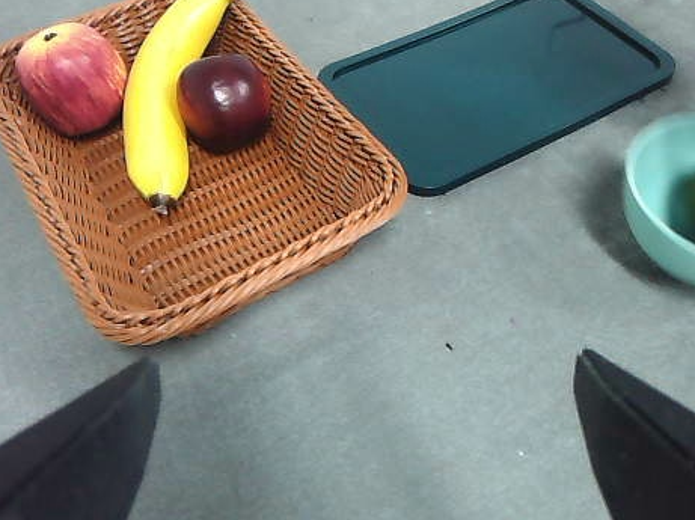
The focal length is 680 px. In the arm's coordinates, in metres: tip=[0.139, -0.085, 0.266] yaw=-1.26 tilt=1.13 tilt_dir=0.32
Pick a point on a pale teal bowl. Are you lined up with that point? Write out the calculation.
Pale teal bowl: at (652, 216)
Where the gripper would land, going straight down: below the picture
Offset right in the picture ≈ 0.158 m
Offset up in the picture ≈ 0.212 m
Picture right, in the arm's axes = (cos(yaw), sin(yaw)) = (cos(-1.26), sin(-1.26)) = (0.306, -0.952)
Picture up, in the arm's axes = (-sin(yaw), cos(yaw)) = (0.952, 0.306)
Move = offset right × picture right + offset up × picture up = 0.158 × (0.306, -0.952) + 0.212 × (0.952, 0.306) = (0.250, -0.086) m
Target = tip + move = (0.139, -0.085) + (0.250, -0.086) = (0.389, -0.171) m
Length of the move = √(0.250² + (-0.086)²) = 0.264 m
Lined up (within 0.02 m)? 0.264 ≥ 0.02, so no
